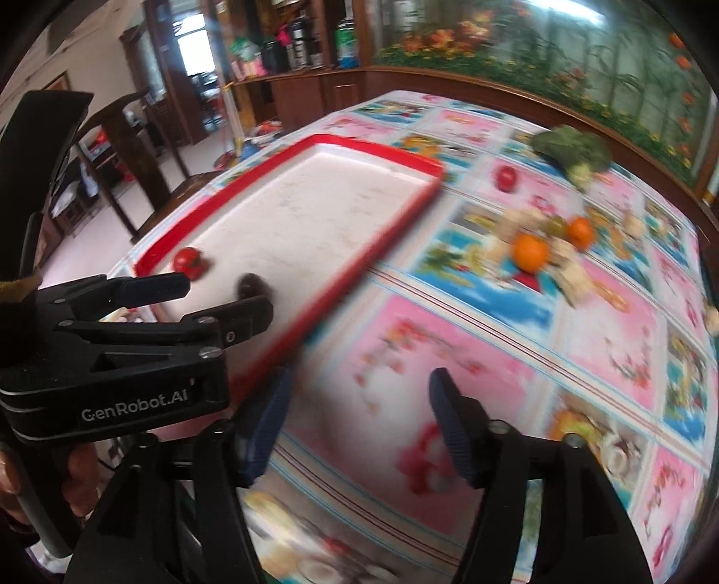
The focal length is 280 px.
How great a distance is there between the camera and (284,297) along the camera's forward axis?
207 mm

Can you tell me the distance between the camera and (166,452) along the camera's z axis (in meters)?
0.062

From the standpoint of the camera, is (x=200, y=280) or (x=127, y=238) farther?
(x=127, y=238)

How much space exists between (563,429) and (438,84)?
52.97 inches

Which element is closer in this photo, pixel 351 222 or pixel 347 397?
pixel 347 397

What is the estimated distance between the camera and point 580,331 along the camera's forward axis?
16.8 cm

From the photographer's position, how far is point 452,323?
0.186 metres

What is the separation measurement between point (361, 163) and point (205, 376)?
0.318 meters

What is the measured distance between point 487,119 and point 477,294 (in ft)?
1.367

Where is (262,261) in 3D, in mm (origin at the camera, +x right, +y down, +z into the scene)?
(-83, -33, 230)

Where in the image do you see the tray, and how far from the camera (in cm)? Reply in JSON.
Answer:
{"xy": [314, 215], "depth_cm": 26.2}

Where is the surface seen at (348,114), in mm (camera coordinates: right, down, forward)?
(-17, -340, 426)

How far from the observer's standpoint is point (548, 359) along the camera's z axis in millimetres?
161

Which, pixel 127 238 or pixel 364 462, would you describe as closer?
pixel 364 462

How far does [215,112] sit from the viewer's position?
2807 mm

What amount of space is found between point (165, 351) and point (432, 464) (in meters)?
0.144

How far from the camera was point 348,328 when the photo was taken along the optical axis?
19.0 cm

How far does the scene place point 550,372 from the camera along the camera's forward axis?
0.155 metres
